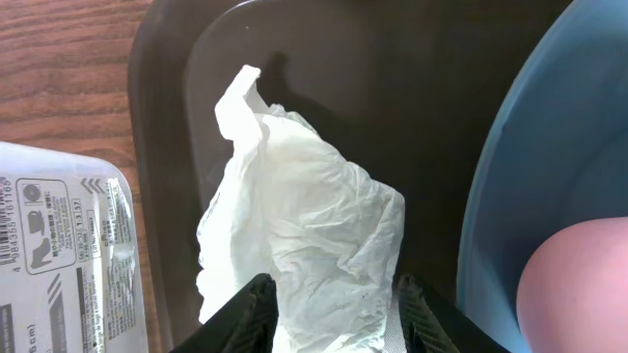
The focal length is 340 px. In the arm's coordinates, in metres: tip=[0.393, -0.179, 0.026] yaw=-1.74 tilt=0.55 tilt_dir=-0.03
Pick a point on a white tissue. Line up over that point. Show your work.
White tissue: pixel (303, 219)
Spot straight below the gripper: (334, 284)
Error right in the picture: about -0.009 m
Error up in the picture: about 0.020 m
Picture right, in the arm's axes = (cos(yaw), sin(yaw)) = (cos(-1.74), sin(-1.74)) = (-0.168, -0.986)
Picture up, in the arm's axes = (-sin(yaw), cos(yaw)) = (0.986, -0.168)
Move = error right * picture right + error up * picture up = -0.009 * (-0.168, -0.986) + 0.020 * (0.986, -0.168) = (0.021, 0.006) m
Goal = tip + move = (0.393, -0.179) + (0.021, 0.006) = (0.414, -0.173) m
Length of the move = sqrt(0.021^2 + 0.006^2) = 0.022 m
Lined up to begin with (within 0.02 m)? 0.022 >= 0.02, so no
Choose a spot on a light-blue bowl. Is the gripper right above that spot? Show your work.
Light-blue bowl: pixel (571, 170)
Spot straight below the gripper: (334, 284)
Error right in the picture: about 0.081 m
Error up in the picture: about 0.036 m
Picture right, in the arm's axes = (cos(yaw), sin(yaw)) = (cos(-1.74), sin(-1.74)) = (-0.168, -0.986)
Picture up, in the arm's axes = (-sin(yaw), cos(yaw)) = (0.986, -0.168)
Move = error right * picture right + error up * picture up = 0.081 * (-0.168, -0.986) + 0.036 * (0.986, -0.168) = (0.022, -0.086) m
Goal = tip + move = (0.393, -0.179) + (0.022, -0.086) = (0.415, -0.265) m
Length of the move = sqrt(0.022^2 + (-0.086)^2) = 0.089 m
Lined up (within 0.02 m)? 0.089 >= 0.02, so no
